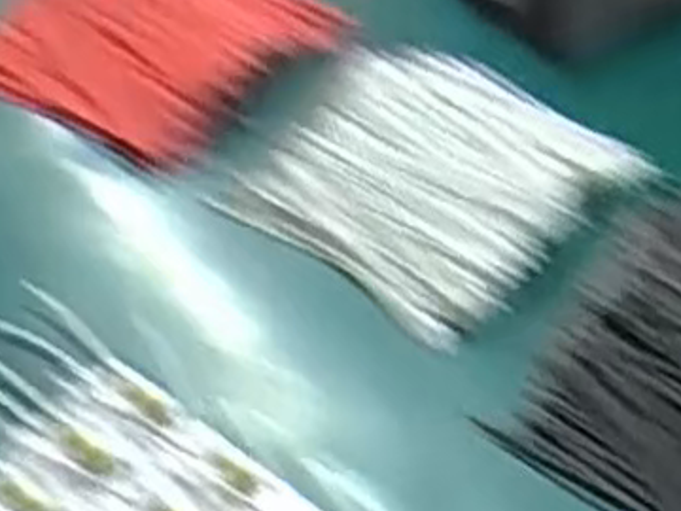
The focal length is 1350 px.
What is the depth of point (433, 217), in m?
0.433
